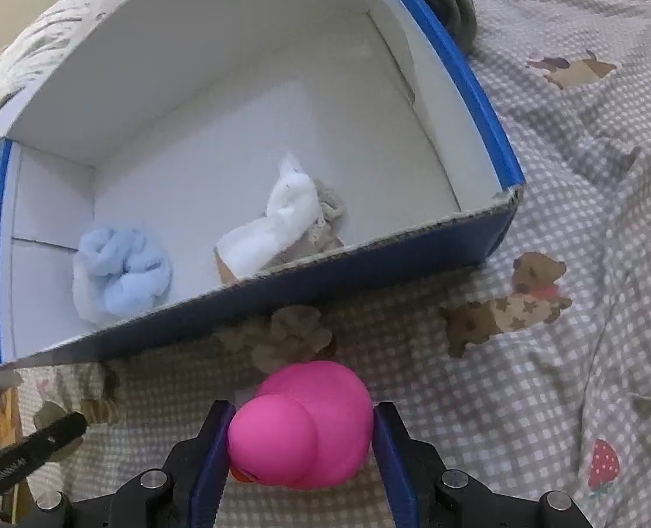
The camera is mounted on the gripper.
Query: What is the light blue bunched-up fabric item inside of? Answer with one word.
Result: Box
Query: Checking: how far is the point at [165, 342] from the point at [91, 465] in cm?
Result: Measured in 3D, the distance from the point at [165, 342] to the point at [91, 465] is 14.4 cm.
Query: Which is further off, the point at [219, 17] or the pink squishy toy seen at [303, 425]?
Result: Of the two, the point at [219, 17] and the pink squishy toy seen at [303, 425], the farther is the point at [219, 17].
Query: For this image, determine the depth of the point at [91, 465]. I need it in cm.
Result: The point at [91, 465] has a depth from the camera of 22.0 cm.
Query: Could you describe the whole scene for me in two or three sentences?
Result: A dark gripper is at the bottom of the view with a bright pink, duck-like toy between its jaws. Beyond it is an open box with a white interior and blue edges, containing a few bunched-up fabric items in light blue, white and greyish beige. The box rests on a grey and white checked cloth printed with brown cartoon animals and a strawberry.
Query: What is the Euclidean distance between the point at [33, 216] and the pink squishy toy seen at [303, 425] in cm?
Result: The point at [33, 216] and the pink squishy toy seen at [303, 425] are 32.3 cm apart.
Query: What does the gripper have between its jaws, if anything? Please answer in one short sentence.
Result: It has a bright pink rubber-duck-like toy between its jaws.
